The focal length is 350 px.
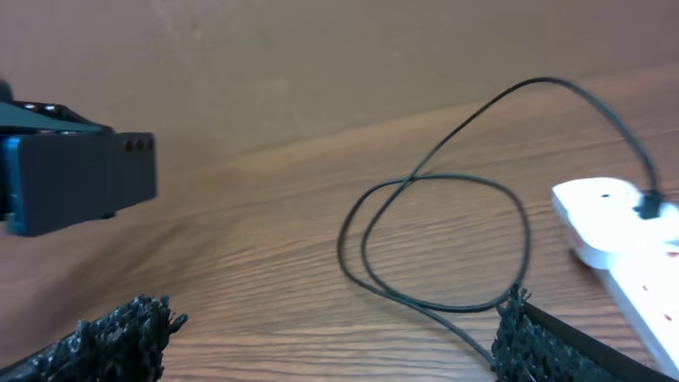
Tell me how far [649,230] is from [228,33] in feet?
1.838

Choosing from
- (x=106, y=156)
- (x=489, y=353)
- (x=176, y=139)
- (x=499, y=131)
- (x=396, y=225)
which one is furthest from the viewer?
(x=176, y=139)

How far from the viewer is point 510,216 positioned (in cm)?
36.5

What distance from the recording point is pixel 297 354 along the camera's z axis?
1.038 feet

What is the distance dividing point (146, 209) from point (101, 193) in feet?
1.034

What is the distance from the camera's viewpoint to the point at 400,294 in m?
0.331

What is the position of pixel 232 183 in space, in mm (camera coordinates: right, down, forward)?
(-177, -11, 589)

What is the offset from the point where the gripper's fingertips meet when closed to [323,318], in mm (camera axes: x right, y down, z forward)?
(-13, 92, 243)

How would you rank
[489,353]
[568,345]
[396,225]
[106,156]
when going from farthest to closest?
[396,225] → [106,156] → [489,353] → [568,345]

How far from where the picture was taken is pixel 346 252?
395mm

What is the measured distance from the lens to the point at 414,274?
13.65 inches

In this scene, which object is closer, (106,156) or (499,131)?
(106,156)

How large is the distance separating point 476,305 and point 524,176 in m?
0.184

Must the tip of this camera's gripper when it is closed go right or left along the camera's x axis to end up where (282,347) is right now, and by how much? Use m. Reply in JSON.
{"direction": "left", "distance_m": 0.051}

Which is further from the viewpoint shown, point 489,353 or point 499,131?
point 499,131

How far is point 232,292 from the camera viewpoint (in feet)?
1.304

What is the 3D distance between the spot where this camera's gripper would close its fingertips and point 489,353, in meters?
0.231

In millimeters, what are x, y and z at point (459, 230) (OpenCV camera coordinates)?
(133, 44, 371)

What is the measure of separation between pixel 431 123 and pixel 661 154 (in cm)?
27.9

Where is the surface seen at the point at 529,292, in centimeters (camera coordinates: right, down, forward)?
(16.9, 9.0, 29.8)

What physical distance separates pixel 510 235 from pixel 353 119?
0.343 metres

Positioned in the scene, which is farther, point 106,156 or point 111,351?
point 106,156

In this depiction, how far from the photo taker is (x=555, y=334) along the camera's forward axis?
7.3 centimetres

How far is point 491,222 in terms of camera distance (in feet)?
1.207

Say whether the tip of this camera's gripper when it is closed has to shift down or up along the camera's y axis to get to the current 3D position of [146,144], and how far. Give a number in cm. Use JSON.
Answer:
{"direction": "up", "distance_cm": 8.4}

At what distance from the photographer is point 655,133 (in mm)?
397

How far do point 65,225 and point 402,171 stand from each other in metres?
0.374
